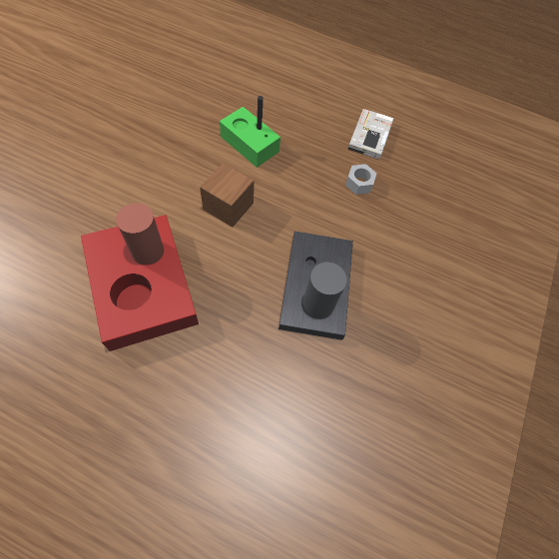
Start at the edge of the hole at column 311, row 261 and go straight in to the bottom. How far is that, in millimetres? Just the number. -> 8
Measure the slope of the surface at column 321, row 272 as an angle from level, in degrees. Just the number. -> 0
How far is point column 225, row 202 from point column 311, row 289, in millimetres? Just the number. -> 143
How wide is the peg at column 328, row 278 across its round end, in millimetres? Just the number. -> 34
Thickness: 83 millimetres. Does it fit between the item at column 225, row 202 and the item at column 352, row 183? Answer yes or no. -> yes
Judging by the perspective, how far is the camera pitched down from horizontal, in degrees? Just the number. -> 63
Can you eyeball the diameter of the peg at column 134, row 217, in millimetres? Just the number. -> 33
